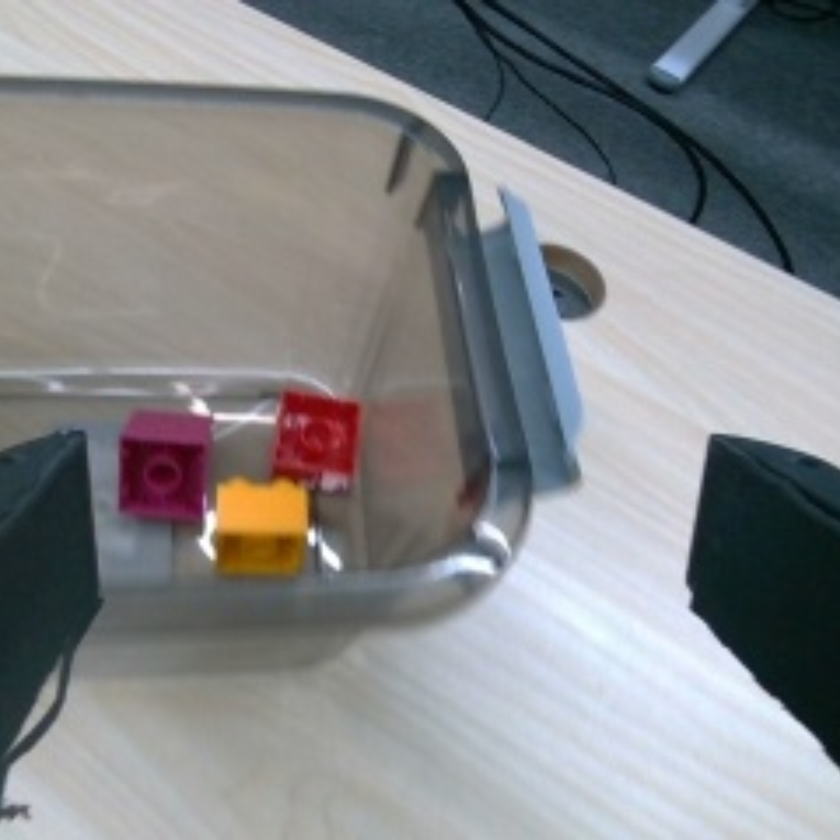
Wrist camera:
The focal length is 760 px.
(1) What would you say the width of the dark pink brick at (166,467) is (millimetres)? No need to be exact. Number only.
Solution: 34
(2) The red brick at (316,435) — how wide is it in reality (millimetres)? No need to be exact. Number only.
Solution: 32
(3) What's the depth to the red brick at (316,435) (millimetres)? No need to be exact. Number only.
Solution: 301
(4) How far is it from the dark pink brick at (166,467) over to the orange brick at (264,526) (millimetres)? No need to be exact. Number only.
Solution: 51
